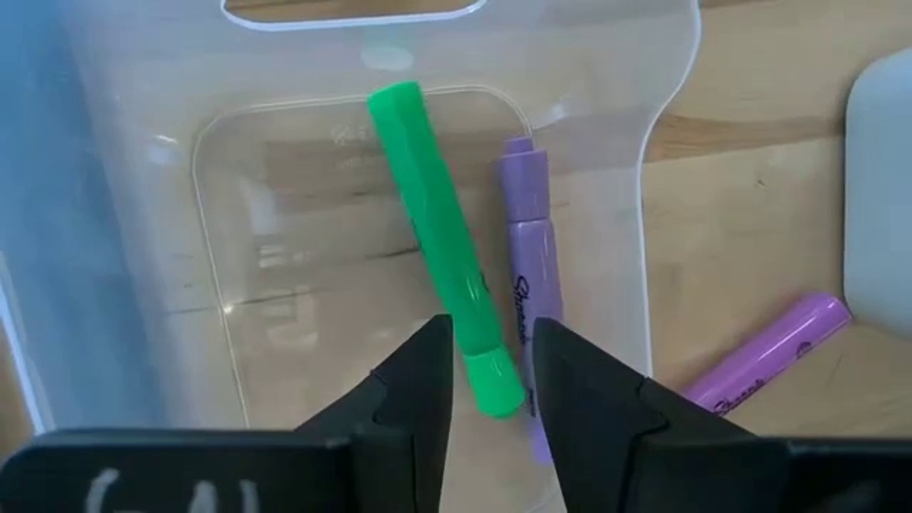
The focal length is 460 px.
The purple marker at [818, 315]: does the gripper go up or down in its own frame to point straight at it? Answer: down
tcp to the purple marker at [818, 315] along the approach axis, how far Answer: ~8.1 cm
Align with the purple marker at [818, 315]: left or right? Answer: right
